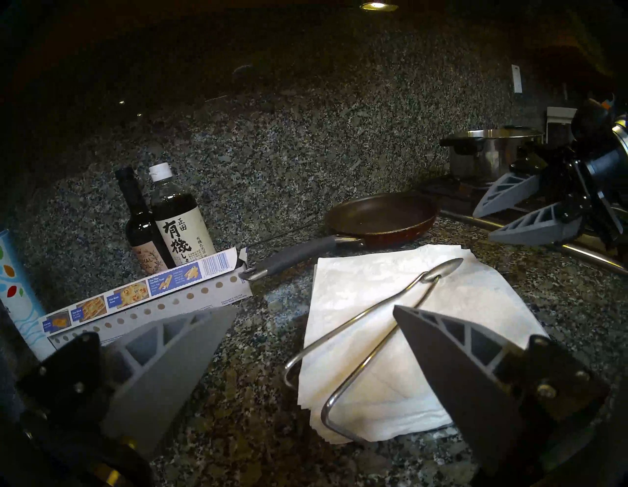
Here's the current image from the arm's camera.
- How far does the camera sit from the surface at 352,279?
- Approximately 24.6 cm
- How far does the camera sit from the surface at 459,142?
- Approximately 39.3 cm
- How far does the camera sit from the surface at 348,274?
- Approximately 25.3 cm
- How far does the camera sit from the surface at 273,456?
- Approximately 14.9 cm
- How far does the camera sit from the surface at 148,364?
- Approximately 6.0 cm
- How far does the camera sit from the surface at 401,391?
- Approximately 13.9 cm
